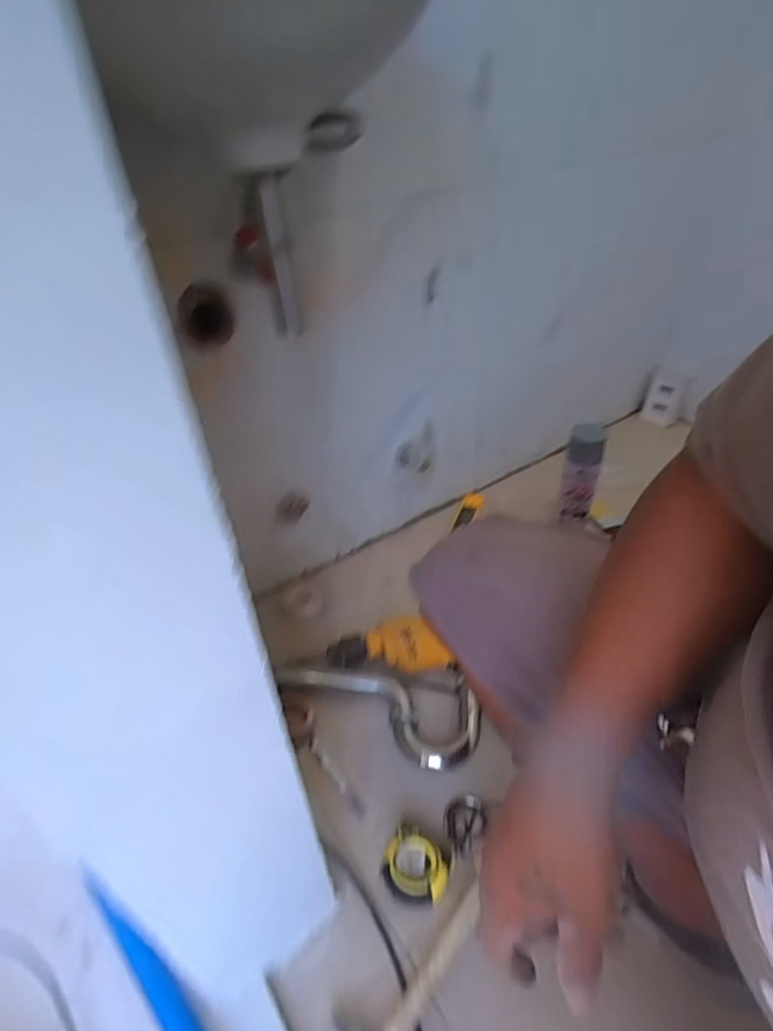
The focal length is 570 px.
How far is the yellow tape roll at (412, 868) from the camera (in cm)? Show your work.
Edges: (416, 824), (416, 905)
Real size ≈ 9.1 cm
Size in the image = 905 − 824 = 81 px
Distance from the camera = focal length × real size ÷ size in the image = 570 × 9.1 ÷ 81 = 64.0 cm
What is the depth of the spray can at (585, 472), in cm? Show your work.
Edges: (590, 424), (571, 520)
Real size ≈ 18.3 cm
Size in the image = √((590 − 571)² + (520 − 424)²) = 98 px
Distance from the camera = focal length × real size ÷ size in the image = 570 × 18.3 ÷ 98 = 106.4 cm
